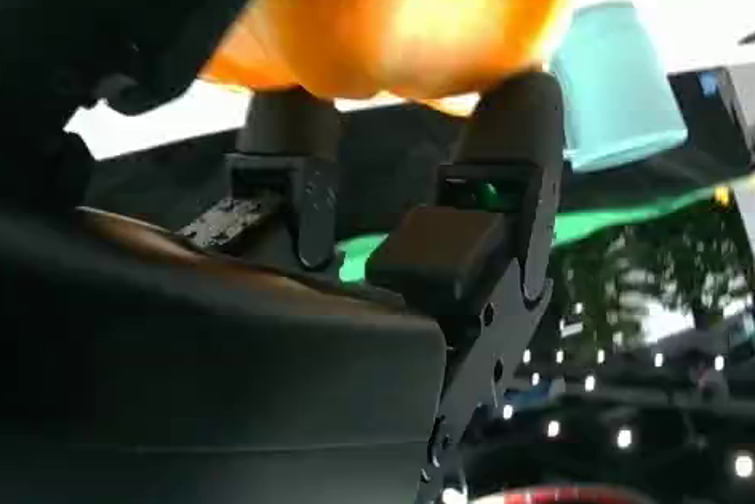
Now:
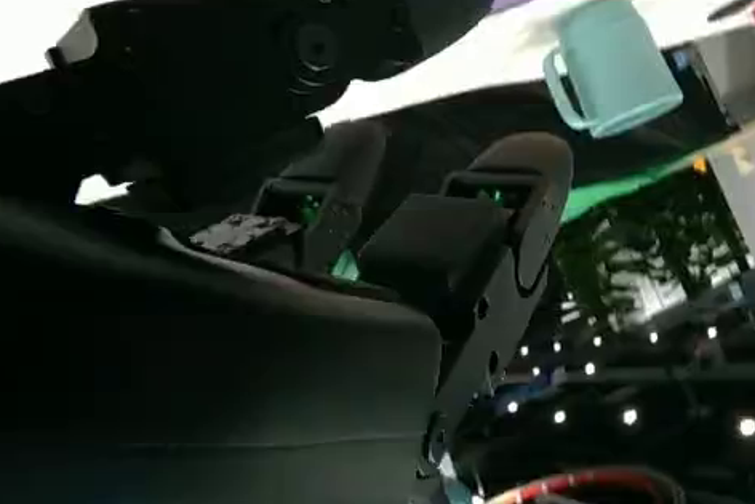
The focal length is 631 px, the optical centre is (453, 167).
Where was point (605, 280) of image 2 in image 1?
[613, 299]
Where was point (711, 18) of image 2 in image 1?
[742, 42]
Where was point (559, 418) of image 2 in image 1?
[552, 430]
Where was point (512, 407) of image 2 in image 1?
[507, 412]
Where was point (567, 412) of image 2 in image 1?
[561, 424]
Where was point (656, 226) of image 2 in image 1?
[672, 250]
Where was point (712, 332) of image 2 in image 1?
[719, 362]
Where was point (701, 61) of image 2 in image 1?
[732, 88]
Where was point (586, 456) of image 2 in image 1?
[573, 471]
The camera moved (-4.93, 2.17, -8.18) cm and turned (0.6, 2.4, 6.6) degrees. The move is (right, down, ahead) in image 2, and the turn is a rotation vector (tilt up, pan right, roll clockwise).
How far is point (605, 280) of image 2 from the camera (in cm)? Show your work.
Same point in image 1: (613, 299)
Lens distortion: small
Without the rotation = (613, 299) rotated by (-0.6, -2.4, -6.6) degrees = (600, 287)
Disparity in y = 287 - 280 = 7 px, too small to triangulate
Estimated depth ≈ 423.7 cm
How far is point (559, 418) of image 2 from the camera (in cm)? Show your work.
Same point in image 1: (552, 430)
Lens distortion: small
Without the rotation = (552, 430) rotated by (-0.6, -2.4, -6.6) degrees = (555, 424)
Disparity in y = 424 - 418 = 6 px, too small to triangulate
Estimated depth ≈ 518.3 cm
